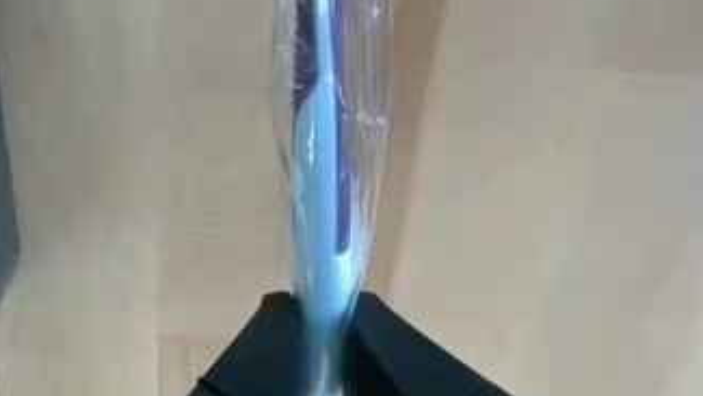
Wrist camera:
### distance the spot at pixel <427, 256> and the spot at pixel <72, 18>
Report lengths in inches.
3.7 inches

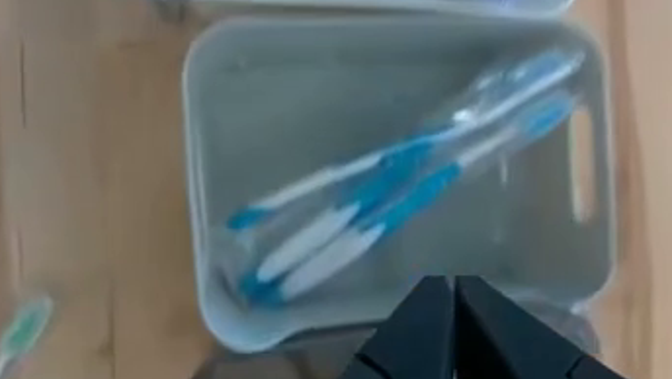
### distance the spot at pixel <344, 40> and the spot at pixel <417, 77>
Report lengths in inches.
2.2 inches

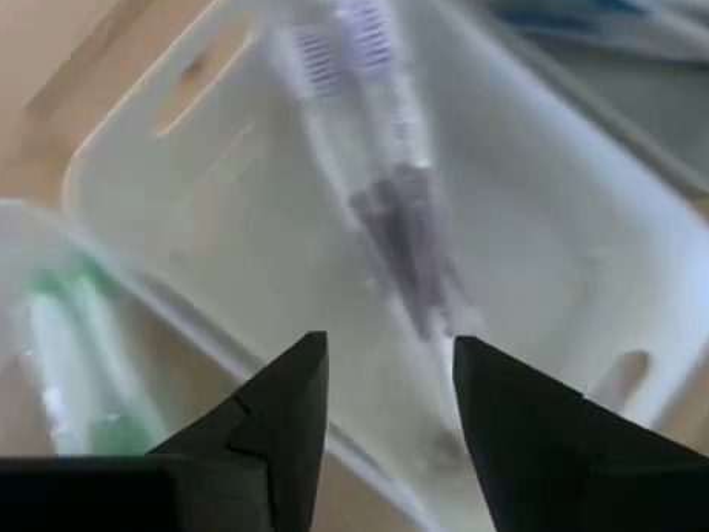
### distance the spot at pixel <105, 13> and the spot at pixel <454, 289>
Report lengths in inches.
8.2 inches

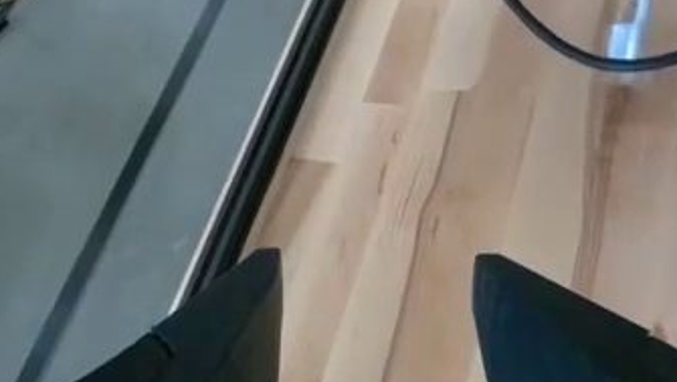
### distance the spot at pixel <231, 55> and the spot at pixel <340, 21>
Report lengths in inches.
57.5 inches

